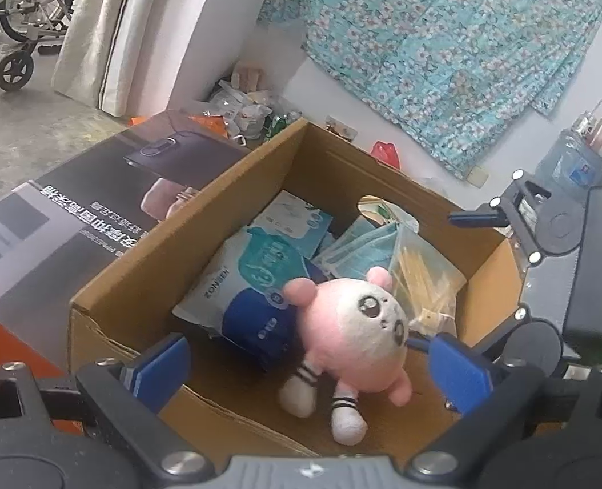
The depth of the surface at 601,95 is 1.478 meters.
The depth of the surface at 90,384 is 0.084 meters.
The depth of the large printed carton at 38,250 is 0.363 meters.
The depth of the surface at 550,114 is 1.599 meters.
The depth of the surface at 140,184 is 0.519 meters.
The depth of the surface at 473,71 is 1.618 meters.
